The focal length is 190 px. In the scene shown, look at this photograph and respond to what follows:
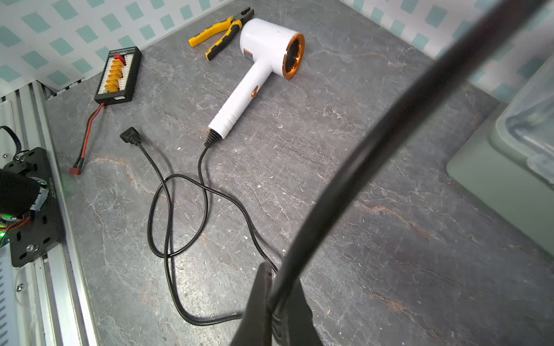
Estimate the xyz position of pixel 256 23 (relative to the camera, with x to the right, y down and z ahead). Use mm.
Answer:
(-31, -252, 365)

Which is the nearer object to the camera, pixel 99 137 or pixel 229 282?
pixel 229 282

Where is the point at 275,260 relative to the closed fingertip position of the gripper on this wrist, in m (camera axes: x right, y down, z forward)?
(0.003, 0.071, 0.177)

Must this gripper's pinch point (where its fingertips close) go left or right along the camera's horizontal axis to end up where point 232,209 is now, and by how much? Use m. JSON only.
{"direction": "left", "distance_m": 0.063}

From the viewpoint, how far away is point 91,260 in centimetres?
29.0

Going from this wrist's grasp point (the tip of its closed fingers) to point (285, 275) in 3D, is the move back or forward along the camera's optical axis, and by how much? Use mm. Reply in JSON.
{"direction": "back", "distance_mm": 32}

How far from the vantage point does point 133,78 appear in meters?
0.424

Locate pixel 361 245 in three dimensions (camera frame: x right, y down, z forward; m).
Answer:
(0.125, 0.102, 0.271)

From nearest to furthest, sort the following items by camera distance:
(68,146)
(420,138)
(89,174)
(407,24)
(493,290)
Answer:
(493,290) → (420,138) → (89,174) → (68,146) → (407,24)

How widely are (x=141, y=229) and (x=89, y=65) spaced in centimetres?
46.8

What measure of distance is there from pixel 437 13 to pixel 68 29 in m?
0.785

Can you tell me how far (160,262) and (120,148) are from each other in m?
0.219

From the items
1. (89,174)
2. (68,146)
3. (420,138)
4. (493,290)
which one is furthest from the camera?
(68,146)

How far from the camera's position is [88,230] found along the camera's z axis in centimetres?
30.8

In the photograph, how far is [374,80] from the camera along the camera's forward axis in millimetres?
382

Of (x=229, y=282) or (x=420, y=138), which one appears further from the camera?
(x=420, y=138)

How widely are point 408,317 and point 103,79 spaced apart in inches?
26.02

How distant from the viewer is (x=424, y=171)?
30.5 centimetres

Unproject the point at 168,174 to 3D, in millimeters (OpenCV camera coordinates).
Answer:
(-181, 10, 337)

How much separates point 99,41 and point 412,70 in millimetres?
720

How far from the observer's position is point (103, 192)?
0.332 m

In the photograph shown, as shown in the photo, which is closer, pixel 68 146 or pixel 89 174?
pixel 89 174

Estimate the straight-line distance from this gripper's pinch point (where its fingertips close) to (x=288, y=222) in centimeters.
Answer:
19.9

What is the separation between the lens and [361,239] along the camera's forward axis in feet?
0.902

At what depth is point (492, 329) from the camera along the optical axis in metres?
0.228

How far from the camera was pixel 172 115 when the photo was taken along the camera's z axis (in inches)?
15.23

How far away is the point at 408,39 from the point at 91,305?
29.30 inches
